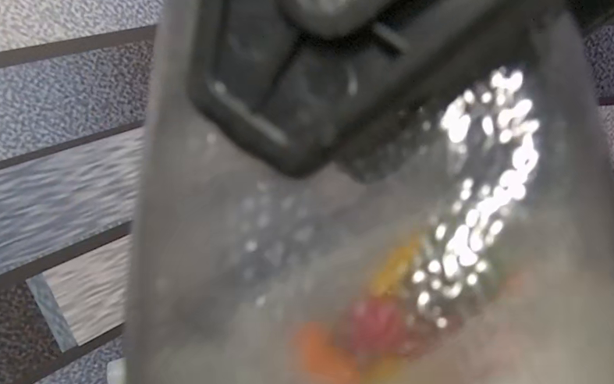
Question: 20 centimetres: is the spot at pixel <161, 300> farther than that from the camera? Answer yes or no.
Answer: No

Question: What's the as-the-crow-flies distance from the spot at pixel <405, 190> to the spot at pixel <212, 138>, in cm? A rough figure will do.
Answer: 2

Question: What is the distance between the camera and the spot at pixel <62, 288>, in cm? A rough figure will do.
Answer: 59

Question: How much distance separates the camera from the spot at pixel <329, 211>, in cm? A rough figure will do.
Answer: 6

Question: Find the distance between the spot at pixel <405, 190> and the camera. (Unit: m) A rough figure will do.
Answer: 0.06

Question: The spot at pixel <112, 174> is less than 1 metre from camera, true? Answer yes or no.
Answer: Yes

